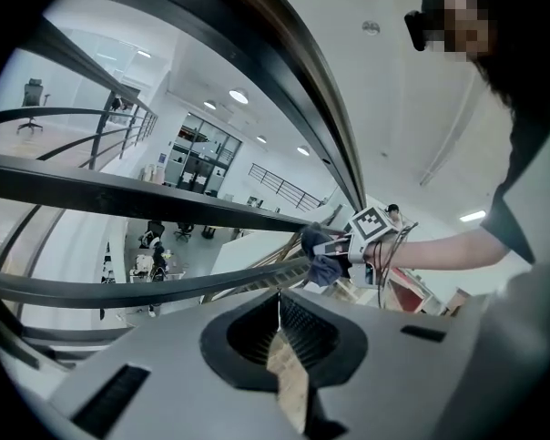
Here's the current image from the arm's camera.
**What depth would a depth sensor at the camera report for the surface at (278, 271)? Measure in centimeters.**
48 cm

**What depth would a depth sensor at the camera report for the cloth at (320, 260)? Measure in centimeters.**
30 cm

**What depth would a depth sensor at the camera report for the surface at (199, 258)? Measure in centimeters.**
444 cm

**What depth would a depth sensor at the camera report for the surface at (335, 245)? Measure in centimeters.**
30 cm

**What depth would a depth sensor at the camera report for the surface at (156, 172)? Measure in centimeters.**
540 cm

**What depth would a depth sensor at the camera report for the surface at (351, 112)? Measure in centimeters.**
293 cm

